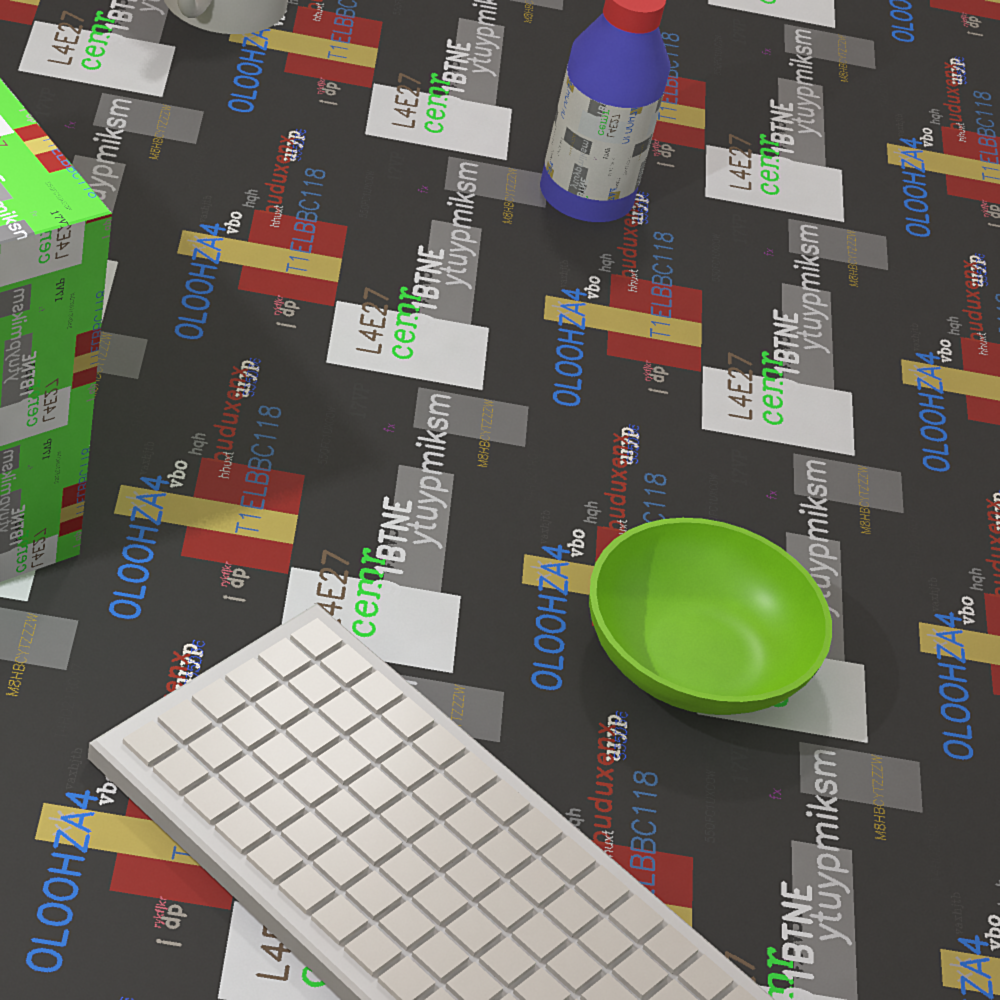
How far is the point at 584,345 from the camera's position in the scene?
1352 millimetres

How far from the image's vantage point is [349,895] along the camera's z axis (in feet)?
3.487

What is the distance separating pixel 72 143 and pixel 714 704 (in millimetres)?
484

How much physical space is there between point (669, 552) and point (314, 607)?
0.563 feet

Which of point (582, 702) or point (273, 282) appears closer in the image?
point (582, 702)

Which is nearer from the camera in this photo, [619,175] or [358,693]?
[358,693]

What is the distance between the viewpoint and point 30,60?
1438 mm

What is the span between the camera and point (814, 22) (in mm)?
1600

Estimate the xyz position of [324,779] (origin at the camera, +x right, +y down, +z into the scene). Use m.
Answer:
(-0.073, 0.116, 1.101)

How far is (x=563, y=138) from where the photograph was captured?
140.0 centimetres

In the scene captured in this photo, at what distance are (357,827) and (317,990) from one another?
0.243 feet

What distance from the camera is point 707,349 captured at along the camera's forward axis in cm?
136.7

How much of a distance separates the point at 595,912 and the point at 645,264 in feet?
1.449

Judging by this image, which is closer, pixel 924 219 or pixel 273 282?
pixel 273 282

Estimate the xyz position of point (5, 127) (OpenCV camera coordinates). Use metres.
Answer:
(-0.200, -0.151, 1.077)

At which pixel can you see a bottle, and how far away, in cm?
[607,112], 137.5 cm

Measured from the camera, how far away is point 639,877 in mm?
1116

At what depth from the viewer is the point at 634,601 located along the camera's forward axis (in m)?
1.219
